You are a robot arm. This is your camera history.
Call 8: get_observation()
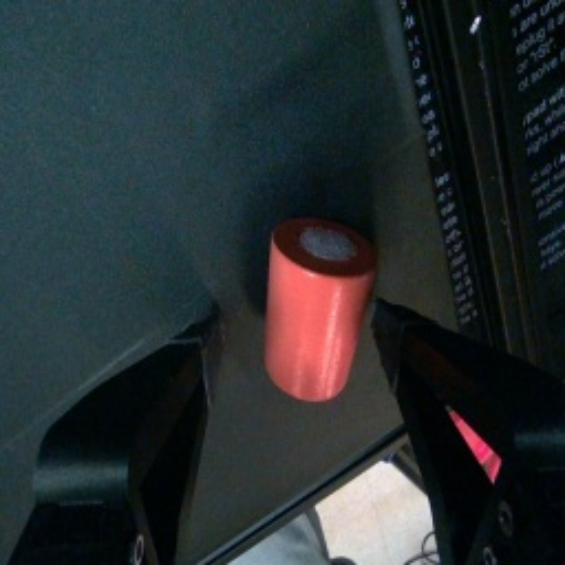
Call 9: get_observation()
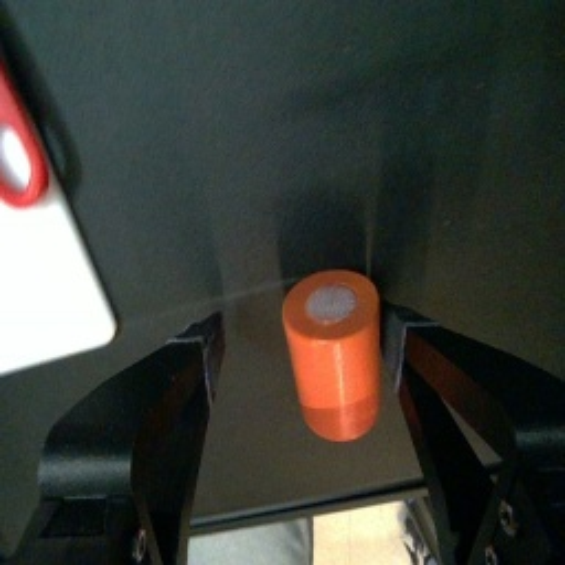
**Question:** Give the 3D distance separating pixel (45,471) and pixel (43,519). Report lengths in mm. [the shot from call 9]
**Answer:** 7 millimetres

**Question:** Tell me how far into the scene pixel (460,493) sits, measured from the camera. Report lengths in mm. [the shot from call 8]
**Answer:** 101 millimetres

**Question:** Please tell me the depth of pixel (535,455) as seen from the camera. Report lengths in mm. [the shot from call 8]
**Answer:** 71 millimetres

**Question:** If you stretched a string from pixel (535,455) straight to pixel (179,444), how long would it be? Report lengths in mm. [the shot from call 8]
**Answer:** 95 millimetres

